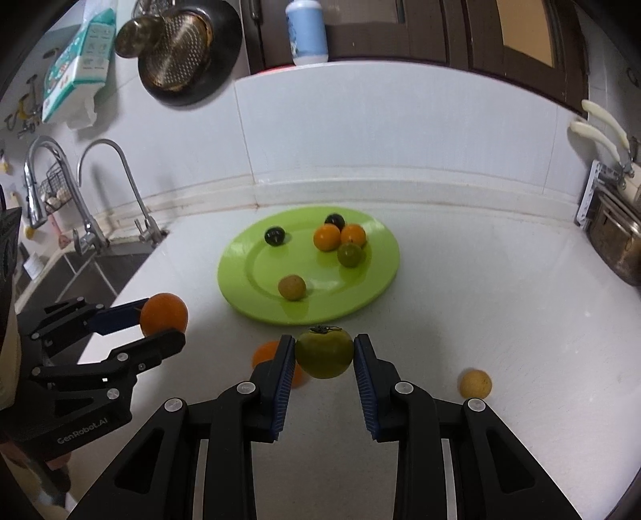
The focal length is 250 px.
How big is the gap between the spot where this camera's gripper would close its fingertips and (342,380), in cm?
7.8

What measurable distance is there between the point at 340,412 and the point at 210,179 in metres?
0.46

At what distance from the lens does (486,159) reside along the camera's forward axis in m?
0.33

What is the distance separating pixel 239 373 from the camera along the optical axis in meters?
0.20

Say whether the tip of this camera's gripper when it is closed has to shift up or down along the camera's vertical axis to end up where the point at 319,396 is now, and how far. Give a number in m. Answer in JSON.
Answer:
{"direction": "down", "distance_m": 0.060}

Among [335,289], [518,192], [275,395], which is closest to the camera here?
[275,395]

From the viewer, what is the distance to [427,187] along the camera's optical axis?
0.38 metres

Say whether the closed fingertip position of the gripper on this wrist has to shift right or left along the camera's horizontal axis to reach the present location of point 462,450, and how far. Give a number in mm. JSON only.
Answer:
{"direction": "right", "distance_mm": 39}

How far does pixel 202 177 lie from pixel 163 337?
409 millimetres

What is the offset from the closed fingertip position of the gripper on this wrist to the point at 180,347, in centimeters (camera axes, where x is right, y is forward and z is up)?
(-9.4, 0.6, -1.1)

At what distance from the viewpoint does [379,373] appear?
0.08 metres

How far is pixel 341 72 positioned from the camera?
0.28 m

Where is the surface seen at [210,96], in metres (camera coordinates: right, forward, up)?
(-0.196, 0.310, 0.310)

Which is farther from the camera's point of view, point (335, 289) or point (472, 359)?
point (335, 289)

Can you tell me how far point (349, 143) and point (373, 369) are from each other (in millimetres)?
371

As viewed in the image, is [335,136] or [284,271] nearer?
[284,271]

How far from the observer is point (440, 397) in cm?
16.4

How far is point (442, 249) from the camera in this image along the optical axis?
30.0 cm

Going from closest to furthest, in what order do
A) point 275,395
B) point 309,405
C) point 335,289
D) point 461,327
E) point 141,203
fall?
point 275,395 → point 309,405 → point 461,327 → point 335,289 → point 141,203

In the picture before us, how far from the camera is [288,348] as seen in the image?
0.10 m

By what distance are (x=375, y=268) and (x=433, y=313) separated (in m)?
0.08

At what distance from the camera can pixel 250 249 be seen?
31.6cm

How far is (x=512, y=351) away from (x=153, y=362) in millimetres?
288

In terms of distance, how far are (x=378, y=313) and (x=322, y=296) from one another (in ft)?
0.19

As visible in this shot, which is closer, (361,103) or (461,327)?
(461,327)

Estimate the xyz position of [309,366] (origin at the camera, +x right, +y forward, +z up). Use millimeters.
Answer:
(-7, 110, -43)

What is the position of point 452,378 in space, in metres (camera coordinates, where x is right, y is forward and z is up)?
(0.108, 0.174, -0.087)
